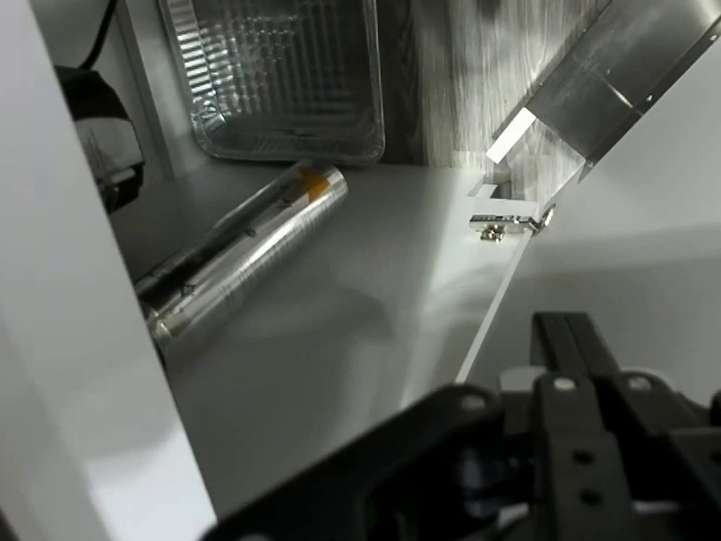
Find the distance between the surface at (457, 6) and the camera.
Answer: about 81.7 centimeters
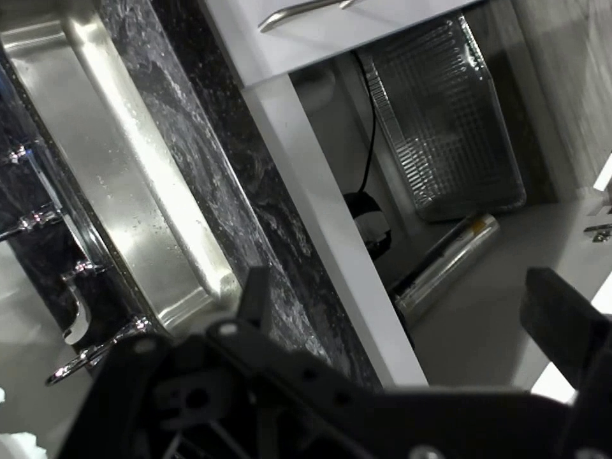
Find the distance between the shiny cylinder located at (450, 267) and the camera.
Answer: about 85.7 centimeters
